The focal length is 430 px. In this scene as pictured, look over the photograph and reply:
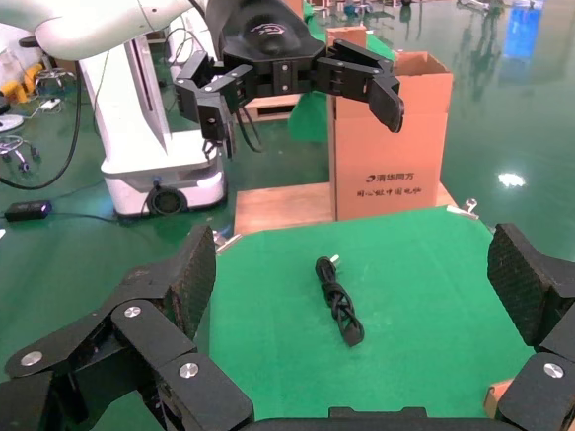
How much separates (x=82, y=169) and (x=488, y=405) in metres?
2.879

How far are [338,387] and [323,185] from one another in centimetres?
181.5

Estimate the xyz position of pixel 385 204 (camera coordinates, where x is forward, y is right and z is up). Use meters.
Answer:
(1.742, 0.403, 0.045)

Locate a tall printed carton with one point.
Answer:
[391,143]

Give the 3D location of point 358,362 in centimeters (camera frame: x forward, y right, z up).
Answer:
(66.2, 11.1, -22.9)

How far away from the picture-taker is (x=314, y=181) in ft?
8.242

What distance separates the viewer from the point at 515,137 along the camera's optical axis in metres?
2.450

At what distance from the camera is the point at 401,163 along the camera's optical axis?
5.370 feet

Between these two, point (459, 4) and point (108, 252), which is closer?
point (108, 252)

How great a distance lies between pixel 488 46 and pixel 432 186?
300.0 centimetres

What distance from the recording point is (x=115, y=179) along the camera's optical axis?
2.265 m

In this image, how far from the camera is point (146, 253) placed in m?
2.095

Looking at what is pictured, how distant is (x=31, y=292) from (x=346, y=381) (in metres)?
1.753

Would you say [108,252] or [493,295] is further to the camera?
[108,252]

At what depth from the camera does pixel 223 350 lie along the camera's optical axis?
2.335 feet

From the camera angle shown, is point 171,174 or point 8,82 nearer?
point 171,174

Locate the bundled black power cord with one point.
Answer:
[338,300]

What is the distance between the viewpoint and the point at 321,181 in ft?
8.221

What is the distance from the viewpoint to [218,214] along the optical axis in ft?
7.608

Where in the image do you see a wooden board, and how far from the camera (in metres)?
(282, 207), 2.253 metres
